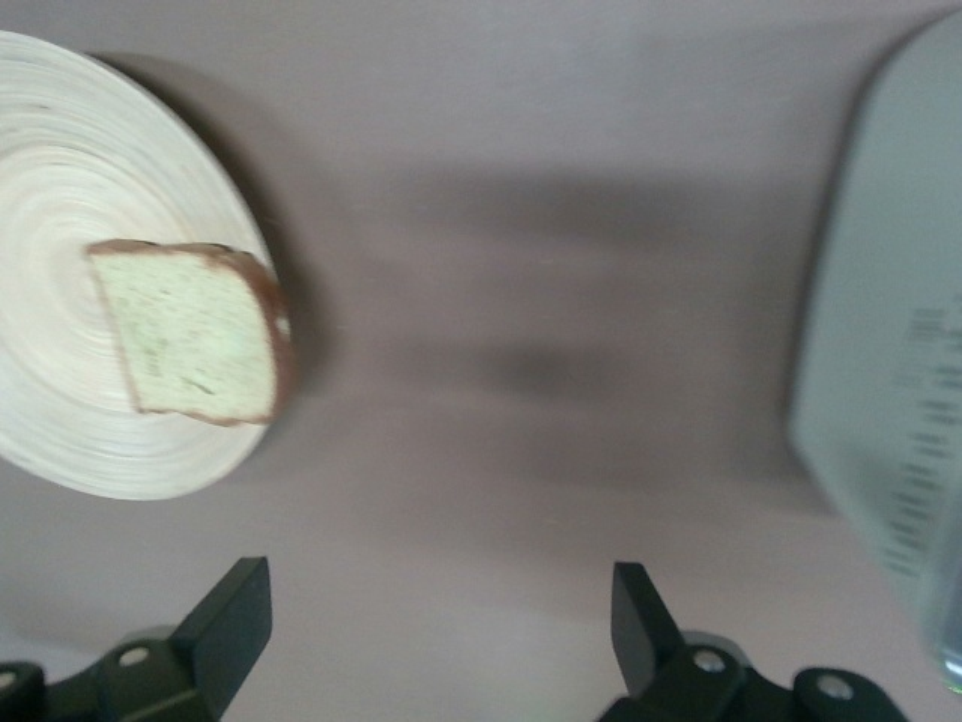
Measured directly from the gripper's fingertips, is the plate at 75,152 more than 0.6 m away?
no
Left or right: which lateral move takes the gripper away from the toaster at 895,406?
left
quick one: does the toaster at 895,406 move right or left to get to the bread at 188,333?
left
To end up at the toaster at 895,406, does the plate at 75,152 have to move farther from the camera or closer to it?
closer
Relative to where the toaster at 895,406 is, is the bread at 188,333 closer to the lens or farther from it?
farther
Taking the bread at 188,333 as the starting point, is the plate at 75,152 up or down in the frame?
up
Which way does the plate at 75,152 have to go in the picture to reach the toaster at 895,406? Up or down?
down
